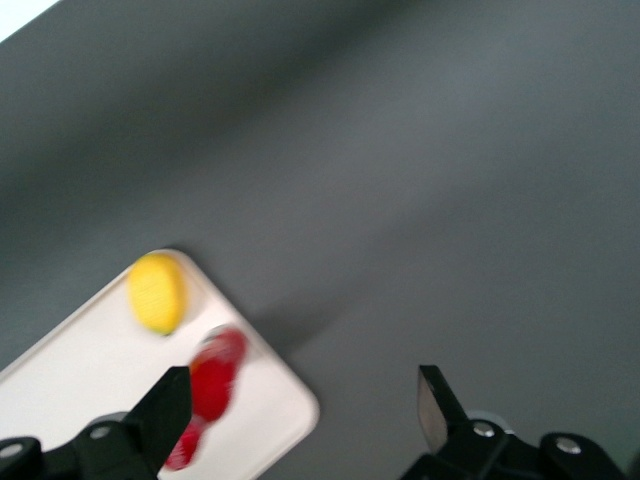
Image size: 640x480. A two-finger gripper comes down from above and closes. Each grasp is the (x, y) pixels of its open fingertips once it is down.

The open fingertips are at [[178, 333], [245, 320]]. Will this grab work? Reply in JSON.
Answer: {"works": false, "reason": "finger_hits_object"}

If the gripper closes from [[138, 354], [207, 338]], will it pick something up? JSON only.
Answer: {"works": false, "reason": "misses"}

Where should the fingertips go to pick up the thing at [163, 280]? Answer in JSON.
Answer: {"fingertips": [[122, 304], [203, 278]]}

